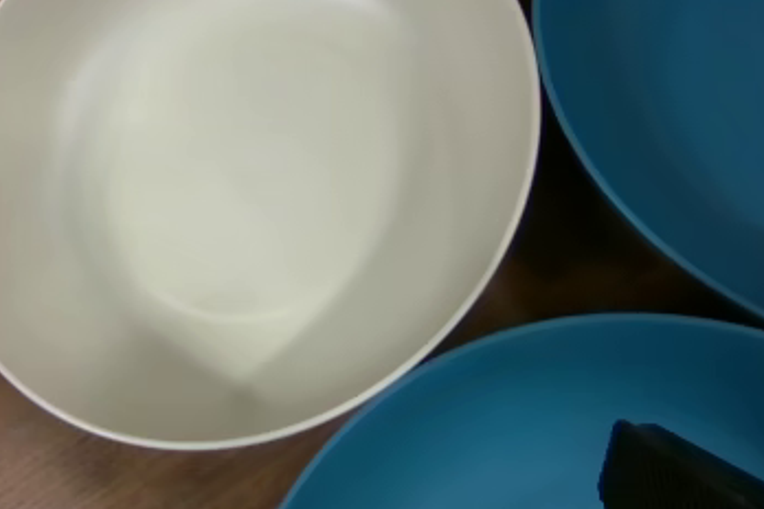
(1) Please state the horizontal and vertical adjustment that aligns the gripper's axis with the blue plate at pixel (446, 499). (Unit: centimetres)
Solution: right: 4.8; down: 9.5
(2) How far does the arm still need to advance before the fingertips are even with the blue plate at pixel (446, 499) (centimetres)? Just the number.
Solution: 7.9
